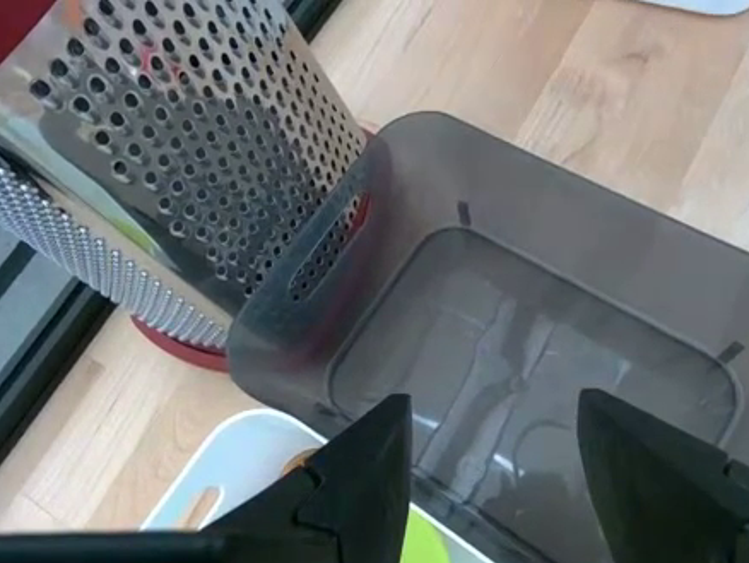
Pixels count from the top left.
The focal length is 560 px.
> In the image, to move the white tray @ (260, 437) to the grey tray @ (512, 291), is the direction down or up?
up
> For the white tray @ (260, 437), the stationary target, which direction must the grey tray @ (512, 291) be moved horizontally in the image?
left
